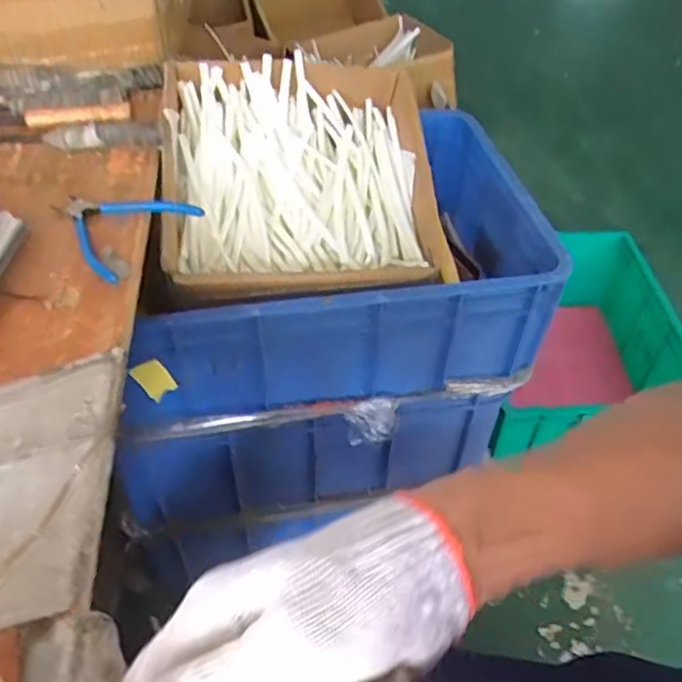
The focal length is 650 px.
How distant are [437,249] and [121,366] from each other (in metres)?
0.499

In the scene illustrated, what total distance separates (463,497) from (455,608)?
46 mm

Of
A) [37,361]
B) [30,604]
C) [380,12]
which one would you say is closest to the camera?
[30,604]

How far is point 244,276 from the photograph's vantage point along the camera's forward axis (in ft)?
2.381

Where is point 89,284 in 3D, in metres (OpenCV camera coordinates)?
(-0.228, -0.051, 0.593)

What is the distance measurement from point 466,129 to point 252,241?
0.390 m

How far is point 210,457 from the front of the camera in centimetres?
87.2

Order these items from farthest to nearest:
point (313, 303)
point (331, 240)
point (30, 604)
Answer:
point (331, 240) > point (313, 303) > point (30, 604)

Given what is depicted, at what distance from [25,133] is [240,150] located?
252 millimetres

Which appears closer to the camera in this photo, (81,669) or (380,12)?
(81,669)

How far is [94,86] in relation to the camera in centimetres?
80.9

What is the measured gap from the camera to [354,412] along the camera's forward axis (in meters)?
0.830

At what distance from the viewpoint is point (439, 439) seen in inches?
37.48

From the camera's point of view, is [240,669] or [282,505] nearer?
[240,669]

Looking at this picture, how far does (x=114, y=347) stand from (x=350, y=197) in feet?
1.338

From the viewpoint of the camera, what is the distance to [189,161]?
2.726ft

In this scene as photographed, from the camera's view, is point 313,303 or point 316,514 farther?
point 316,514

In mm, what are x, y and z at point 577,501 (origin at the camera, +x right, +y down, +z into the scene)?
(110, 74, 303)

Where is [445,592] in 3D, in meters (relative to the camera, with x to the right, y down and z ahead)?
(0.042, 0.100, 0.260)

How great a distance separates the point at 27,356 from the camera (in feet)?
1.747

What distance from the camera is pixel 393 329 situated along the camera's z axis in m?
0.770

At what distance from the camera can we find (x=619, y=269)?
1.467 m

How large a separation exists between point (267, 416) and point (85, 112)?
422mm
